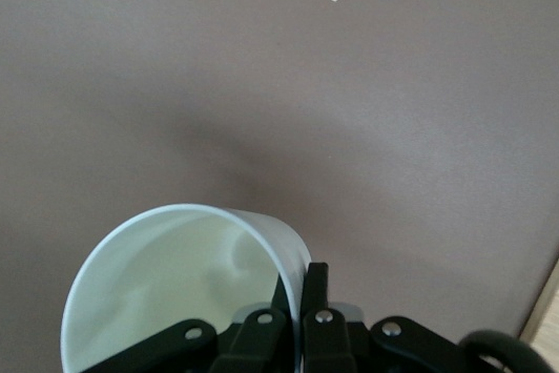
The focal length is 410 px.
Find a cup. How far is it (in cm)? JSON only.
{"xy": [179, 262], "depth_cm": 18.0}
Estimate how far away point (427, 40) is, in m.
0.294
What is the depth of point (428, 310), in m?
0.290
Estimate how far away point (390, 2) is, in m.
0.296
